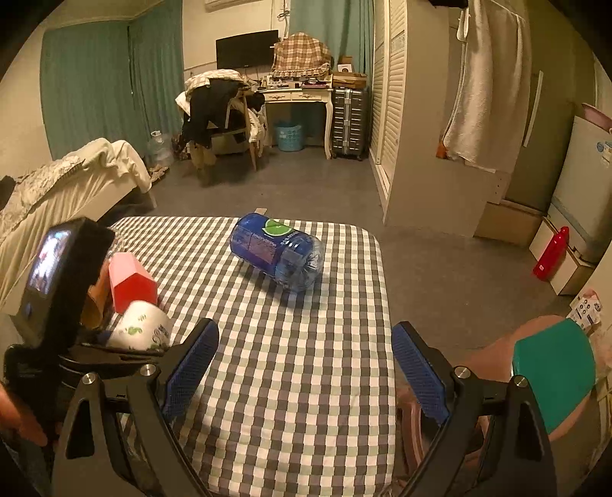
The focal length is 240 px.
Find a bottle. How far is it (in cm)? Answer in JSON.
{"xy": [287, 254], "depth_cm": 25.4}
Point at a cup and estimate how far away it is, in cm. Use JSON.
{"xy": [143, 328], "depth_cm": 16.2}
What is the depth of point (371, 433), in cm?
16.1
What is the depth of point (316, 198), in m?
1.556
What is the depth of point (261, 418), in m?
0.175
